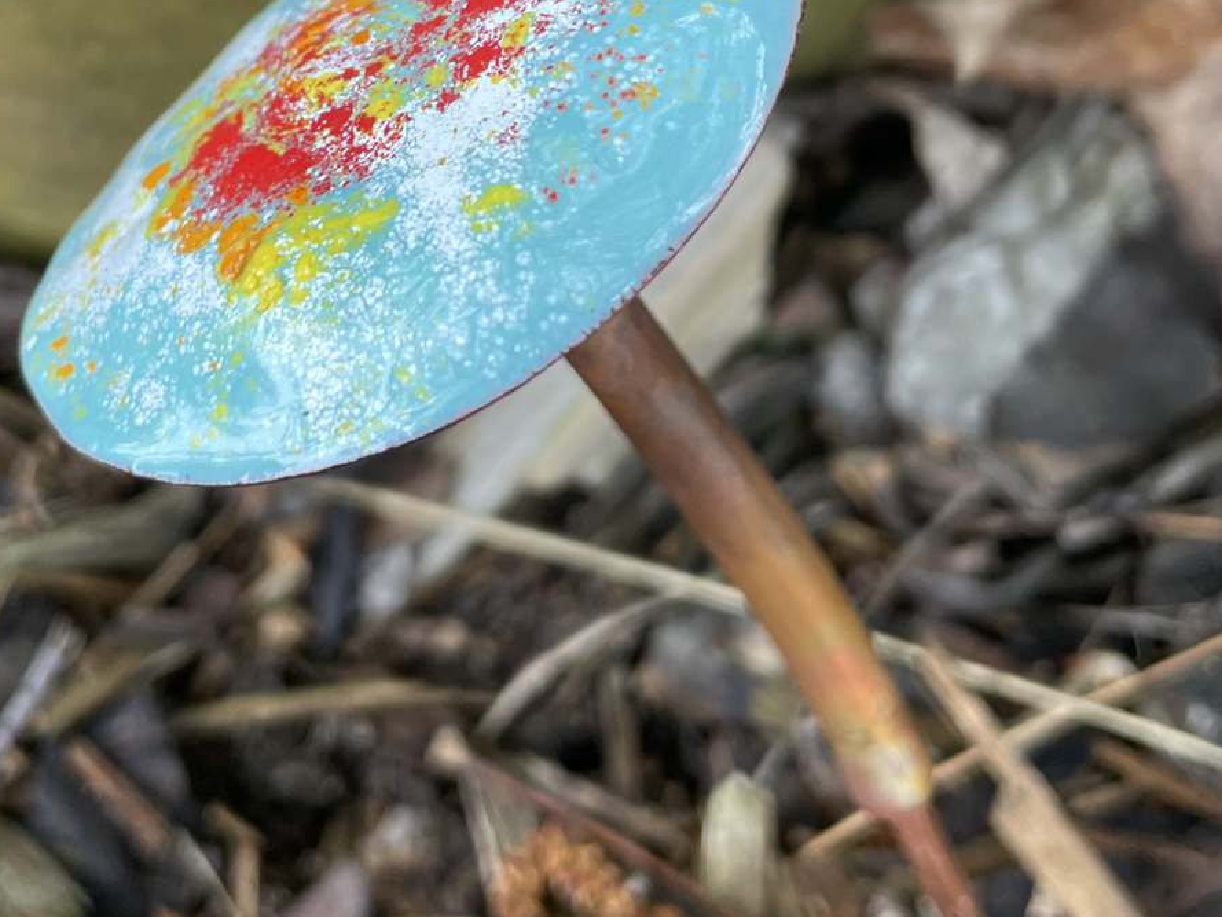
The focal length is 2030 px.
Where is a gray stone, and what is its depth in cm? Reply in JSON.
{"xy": [1016, 270], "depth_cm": 18.6}
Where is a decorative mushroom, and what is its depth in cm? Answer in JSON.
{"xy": [488, 242], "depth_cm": 11.2}
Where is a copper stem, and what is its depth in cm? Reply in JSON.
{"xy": [810, 657], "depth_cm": 14.2}
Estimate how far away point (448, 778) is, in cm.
18.5
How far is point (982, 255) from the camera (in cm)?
18.9
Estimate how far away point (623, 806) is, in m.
0.182
